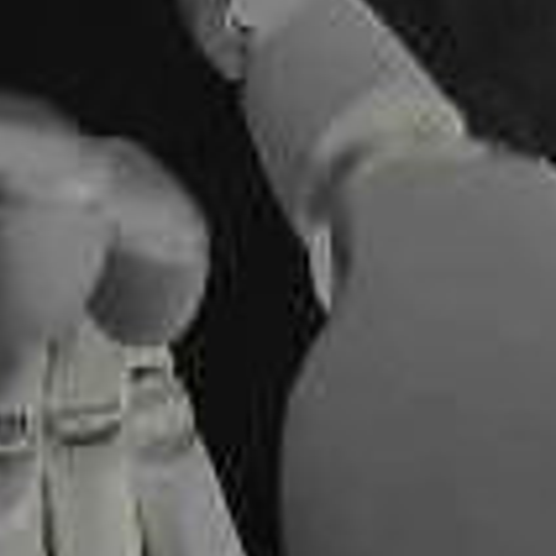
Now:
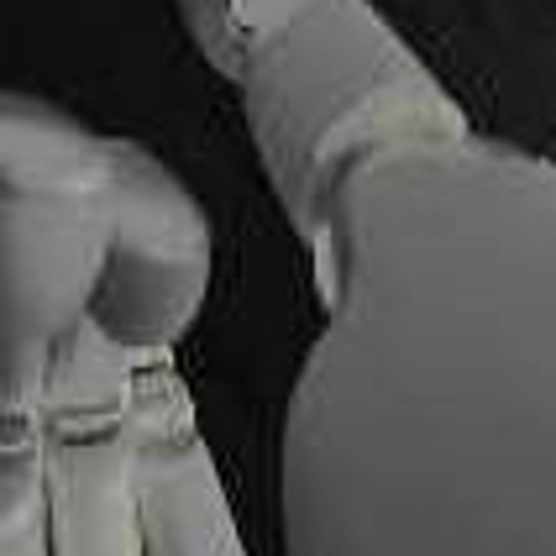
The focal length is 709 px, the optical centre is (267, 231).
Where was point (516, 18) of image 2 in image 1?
[474, 26]
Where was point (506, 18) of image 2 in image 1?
[464, 25]
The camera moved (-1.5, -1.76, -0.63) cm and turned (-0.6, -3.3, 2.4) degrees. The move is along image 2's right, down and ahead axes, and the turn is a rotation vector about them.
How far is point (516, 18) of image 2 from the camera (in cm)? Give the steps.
Same point in image 1: (474, 26)
Lens distortion: too large to triangulate
Depth by eye ≈ 114.6 cm
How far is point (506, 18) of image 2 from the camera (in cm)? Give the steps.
Same point in image 1: (464, 25)
Lens distortion: too large to triangulate
Depth by eye ≈ 113.1 cm
